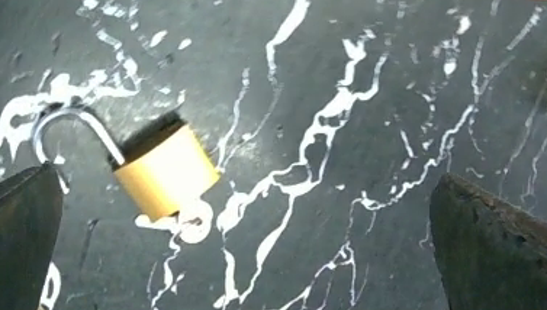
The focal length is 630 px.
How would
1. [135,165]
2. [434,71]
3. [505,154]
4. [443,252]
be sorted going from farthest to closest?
1. [505,154]
2. [434,71]
3. [135,165]
4. [443,252]

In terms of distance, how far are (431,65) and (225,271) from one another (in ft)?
0.474

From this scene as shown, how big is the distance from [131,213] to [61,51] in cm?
8.0

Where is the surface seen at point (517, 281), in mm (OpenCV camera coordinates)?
(39, 20, 103)

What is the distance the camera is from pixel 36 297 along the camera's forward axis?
5.34 inches

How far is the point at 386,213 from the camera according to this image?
339 mm

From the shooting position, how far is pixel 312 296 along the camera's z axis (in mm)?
340

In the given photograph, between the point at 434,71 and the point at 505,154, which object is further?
the point at 505,154

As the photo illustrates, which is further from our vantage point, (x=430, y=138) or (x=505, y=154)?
(x=505, y=154)

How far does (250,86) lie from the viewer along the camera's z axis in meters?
0.280

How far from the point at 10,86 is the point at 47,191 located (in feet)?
0.385

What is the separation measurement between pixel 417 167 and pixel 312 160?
0.063 meters

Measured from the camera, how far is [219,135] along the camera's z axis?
282 mm

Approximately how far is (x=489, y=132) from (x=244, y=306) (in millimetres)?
161

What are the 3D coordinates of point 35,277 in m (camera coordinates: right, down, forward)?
(-0.051, 0.026, 0.134)

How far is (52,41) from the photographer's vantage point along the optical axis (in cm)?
23.9

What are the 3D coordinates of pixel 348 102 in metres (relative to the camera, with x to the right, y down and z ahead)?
(0.036, -0.026, 0.303)

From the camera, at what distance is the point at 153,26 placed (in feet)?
0.828

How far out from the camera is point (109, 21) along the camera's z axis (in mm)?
245

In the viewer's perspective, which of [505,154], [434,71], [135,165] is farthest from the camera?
[505,154]

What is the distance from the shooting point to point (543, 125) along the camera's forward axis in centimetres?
36.0

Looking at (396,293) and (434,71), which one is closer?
(434,71)

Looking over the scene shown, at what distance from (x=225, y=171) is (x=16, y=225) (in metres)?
0.172
